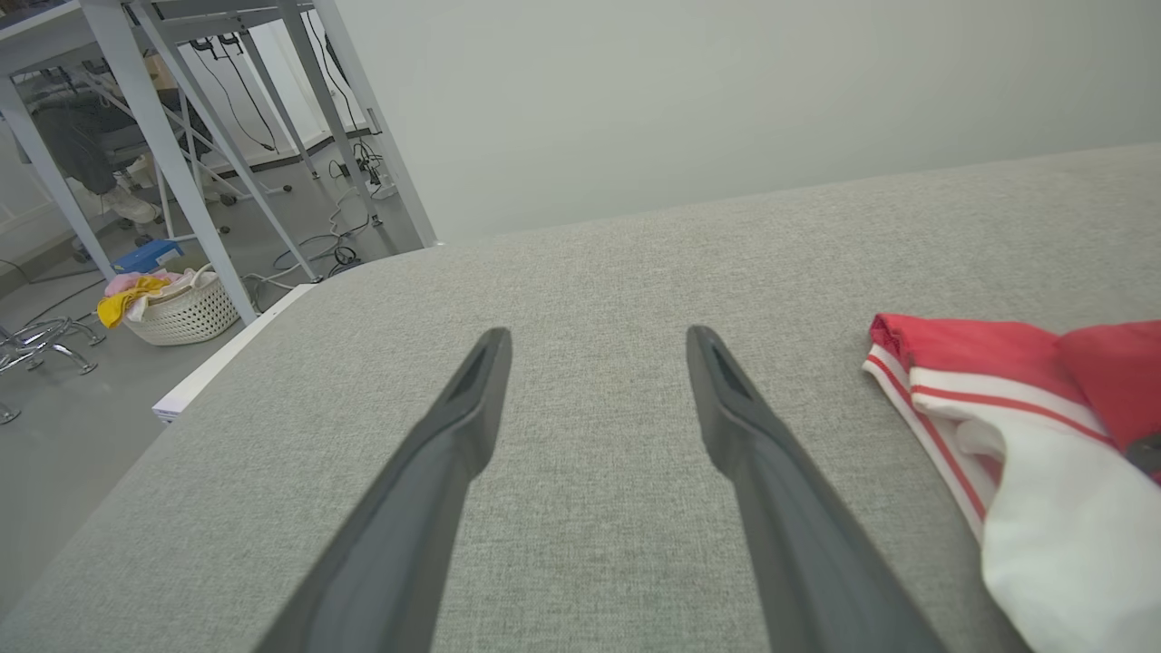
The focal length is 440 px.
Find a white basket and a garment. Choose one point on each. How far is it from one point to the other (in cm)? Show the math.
White basket: at (191, 316), depth ≈ 108.6 cm
Garment: at (114, 305), depth ≈ 103.2 cm
Gap across the image ≈ 16.3 cm
Depth gap = 108.6 - 103.2 = 5.4 cm
Distance = √(gap across the image² + depth gap²) = √(16.3² + 5.4²) = 17.2 cm
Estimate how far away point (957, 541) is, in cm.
14.2
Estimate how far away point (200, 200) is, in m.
0.885
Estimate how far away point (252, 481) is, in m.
0.234
